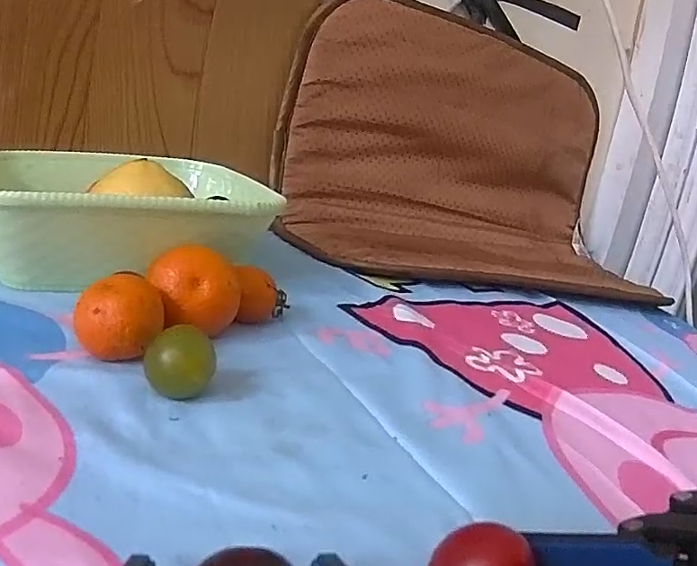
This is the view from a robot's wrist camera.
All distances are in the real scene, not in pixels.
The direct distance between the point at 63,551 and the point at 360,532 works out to 88 millimeters.
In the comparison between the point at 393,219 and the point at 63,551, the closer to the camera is the point at 63,551.
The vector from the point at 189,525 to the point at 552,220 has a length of 614 millimeters.
